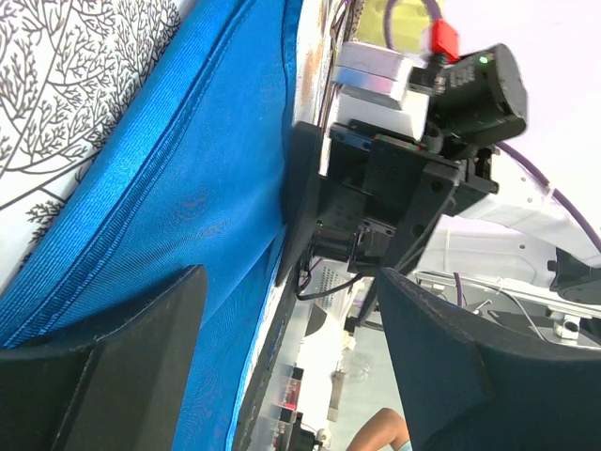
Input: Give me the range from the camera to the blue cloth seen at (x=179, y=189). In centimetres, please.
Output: 12.5 centimetres
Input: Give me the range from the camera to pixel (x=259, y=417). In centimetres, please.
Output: 47.2 centimetres
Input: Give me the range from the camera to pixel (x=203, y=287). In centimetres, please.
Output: 14.8 centimetres
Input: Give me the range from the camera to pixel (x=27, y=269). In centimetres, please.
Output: 7.6 centimetres
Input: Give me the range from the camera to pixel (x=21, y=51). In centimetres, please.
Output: 6.6 centimetres
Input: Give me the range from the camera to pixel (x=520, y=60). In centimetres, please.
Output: 61.3 centimetres
